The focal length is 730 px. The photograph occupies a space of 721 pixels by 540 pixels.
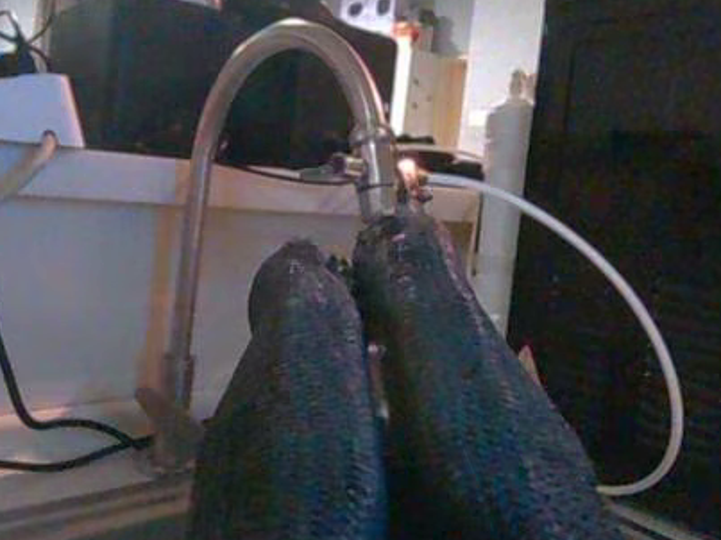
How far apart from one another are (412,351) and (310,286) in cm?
1.8

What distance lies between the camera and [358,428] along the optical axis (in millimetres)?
64

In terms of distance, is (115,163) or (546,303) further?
(546,303)

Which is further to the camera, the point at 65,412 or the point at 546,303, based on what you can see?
the point at 546,303

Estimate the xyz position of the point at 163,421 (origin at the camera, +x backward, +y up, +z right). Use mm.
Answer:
(-516, -108, -141)

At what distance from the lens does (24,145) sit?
0.453 meters

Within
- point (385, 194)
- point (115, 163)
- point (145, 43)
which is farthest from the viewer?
point (145, 43)

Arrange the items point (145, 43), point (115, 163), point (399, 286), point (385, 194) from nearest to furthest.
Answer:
point (399, 286) → point (385, 194) → point (115, 163) → point (145, 43)

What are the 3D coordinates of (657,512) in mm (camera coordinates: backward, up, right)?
(-610, -190, 233)

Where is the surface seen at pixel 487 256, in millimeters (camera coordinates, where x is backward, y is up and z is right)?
(-702, 13, 119)

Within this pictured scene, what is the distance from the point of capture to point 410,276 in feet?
0.264

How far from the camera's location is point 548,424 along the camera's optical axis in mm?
66

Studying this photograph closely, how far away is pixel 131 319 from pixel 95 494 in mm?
137

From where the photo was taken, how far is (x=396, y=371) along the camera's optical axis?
7.2 cm

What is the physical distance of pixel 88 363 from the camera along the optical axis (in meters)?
0.561

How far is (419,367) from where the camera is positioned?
69 millimetres

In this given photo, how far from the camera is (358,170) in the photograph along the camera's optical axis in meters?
0.407

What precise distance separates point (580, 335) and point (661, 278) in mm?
83

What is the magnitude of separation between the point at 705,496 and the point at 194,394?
0.415 metres

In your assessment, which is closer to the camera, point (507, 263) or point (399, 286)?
point (399, 286)

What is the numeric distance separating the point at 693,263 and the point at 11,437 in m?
0.520

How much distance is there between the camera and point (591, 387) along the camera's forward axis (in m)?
0.629

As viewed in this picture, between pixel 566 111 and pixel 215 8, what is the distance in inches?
13.09
